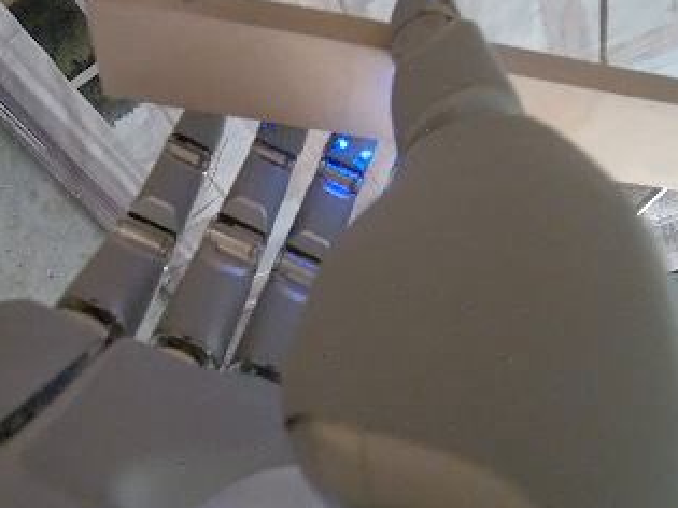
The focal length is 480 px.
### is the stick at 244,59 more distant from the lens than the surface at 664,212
Nope.

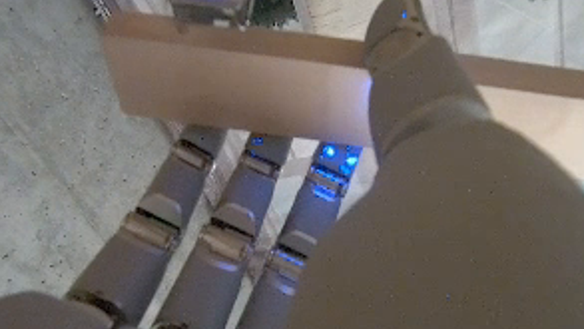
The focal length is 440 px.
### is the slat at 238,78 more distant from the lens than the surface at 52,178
Nope.

